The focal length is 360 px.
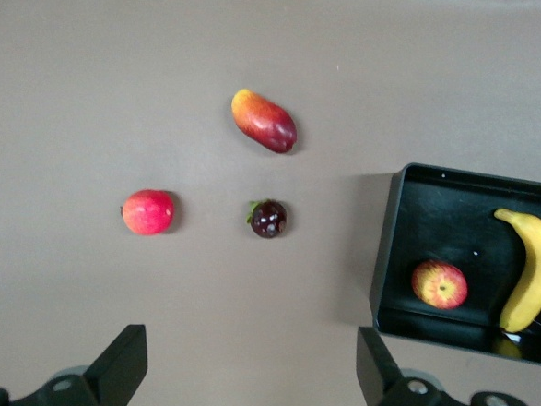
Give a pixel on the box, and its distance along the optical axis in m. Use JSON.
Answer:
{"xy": [385, 252], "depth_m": 0.498}

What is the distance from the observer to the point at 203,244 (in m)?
0.617

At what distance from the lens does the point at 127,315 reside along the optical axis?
643 millimetres

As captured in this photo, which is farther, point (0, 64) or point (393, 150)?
point (0, 64)

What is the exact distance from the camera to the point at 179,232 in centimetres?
62.1

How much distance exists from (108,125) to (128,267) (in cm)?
25.2

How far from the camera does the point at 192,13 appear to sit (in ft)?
1.957

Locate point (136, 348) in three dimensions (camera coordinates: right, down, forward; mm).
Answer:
(-53, 58, 140)

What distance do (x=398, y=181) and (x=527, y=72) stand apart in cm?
27.9

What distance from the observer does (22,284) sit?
66.4cm

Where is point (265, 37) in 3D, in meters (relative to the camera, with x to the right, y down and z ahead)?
(-0.007, -0.269, 0.585)

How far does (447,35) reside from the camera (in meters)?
0.552

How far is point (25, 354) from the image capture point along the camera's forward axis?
673 millimetres

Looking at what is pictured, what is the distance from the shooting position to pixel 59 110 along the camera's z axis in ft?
2.078

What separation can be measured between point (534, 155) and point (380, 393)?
1.926 ft

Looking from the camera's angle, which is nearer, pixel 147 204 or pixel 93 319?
pixel 147 204

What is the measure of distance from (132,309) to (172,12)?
0.519 meters

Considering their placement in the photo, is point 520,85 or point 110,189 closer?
point 520,85
